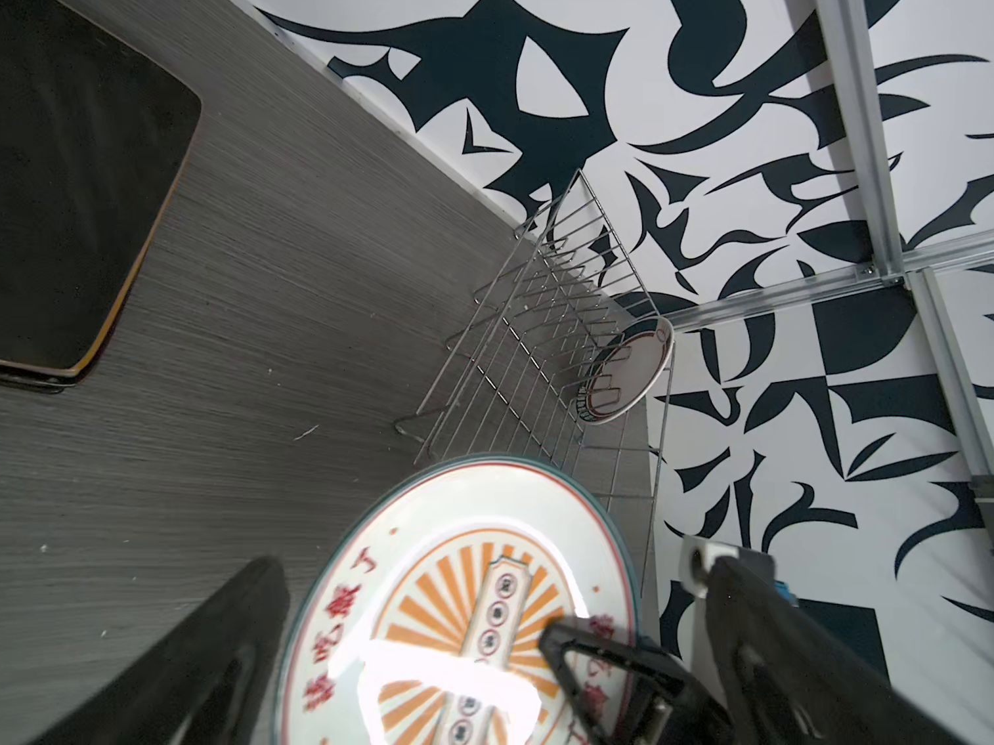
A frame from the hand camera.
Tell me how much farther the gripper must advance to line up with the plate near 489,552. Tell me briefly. About 111 mm.
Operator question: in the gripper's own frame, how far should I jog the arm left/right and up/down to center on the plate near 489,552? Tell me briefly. It's 2 mm to the right and 128 mm down.
